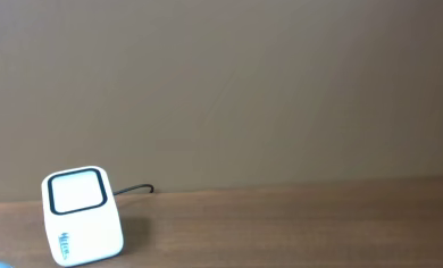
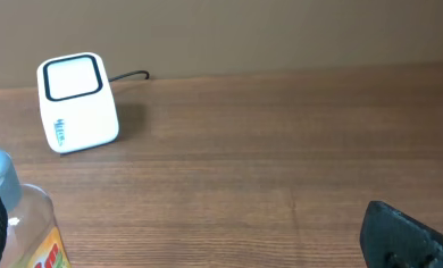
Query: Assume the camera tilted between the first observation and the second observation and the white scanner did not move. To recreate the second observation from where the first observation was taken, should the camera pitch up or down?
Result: down
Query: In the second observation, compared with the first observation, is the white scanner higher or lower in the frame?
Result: higher
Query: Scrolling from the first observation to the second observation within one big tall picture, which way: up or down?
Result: down
